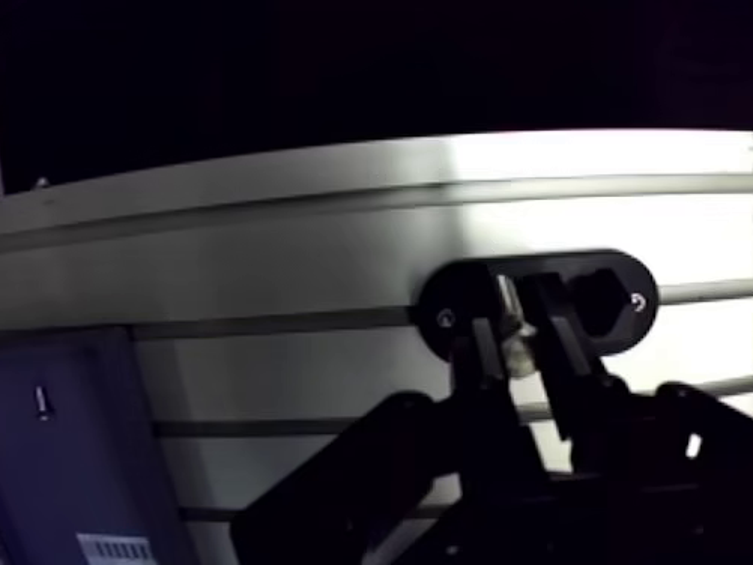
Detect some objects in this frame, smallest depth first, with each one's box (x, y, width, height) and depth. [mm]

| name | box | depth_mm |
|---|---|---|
| black oval plate | [410, 249, 250, 112] | 236 |
| small metal screw | [35, 386, 18, 35] | 245 |

